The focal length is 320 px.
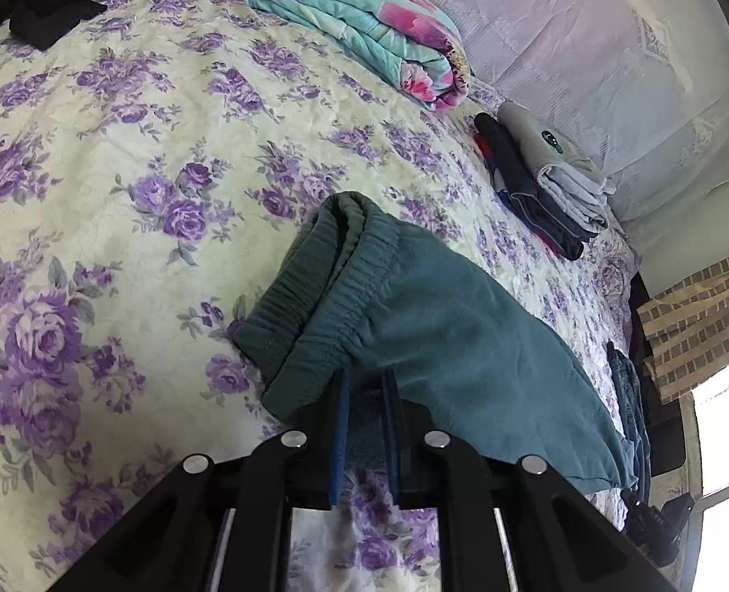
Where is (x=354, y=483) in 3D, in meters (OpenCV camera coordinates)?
(-0.004, 0.070, 0.103)

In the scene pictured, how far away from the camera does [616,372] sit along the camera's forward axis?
50.8 centimetres

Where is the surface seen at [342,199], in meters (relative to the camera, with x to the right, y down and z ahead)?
(-0.010, -0.047, 0.146)

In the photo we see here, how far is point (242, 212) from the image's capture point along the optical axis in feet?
0.43

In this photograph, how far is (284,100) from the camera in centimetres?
19.2

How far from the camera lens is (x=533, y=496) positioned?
5.3 centimetres

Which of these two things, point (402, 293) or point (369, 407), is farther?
point (402, 293)

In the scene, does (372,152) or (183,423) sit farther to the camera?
(372,152)

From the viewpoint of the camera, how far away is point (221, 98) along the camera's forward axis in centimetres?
15.1

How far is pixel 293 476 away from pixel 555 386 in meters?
0.27

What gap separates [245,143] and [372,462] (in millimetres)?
168

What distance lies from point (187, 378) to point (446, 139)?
1.189ft

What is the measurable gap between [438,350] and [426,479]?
79mm

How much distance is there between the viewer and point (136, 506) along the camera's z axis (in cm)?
4.4

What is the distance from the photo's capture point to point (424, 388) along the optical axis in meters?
0.13

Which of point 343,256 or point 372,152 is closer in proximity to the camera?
point 343,256

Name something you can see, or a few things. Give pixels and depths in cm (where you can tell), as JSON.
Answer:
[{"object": "pale headboard", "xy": [596, 68]}, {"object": "folded floral quilt", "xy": [366, 32], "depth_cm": 29.3}, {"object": "flowered bedspread", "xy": [110, 195], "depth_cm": 9.1}]

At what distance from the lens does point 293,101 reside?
0.20 m
